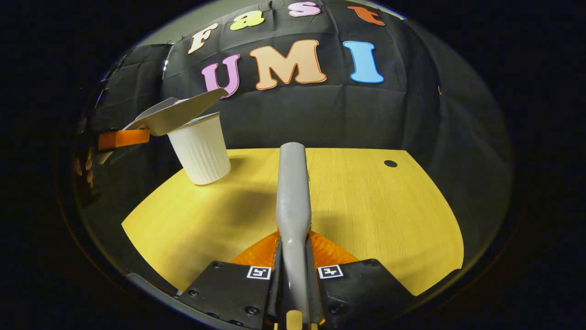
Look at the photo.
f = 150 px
- I want to know how far pixel (282, 267) is from the camera. Use centimetres. No need to be exact. Just the number.
= 8
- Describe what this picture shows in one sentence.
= A gripper holds a grey handle over a light wood-coloured table, while a grey scoop is over a ribbed white container on the left and colourful letters spelling "Fast UMI" hang on black cloth behind.
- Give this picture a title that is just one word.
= Tidying
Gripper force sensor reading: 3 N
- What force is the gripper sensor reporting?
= 3 N
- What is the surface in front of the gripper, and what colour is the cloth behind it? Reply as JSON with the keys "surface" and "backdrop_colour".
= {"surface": "light wood-coloured tabletop", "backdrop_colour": "black"}
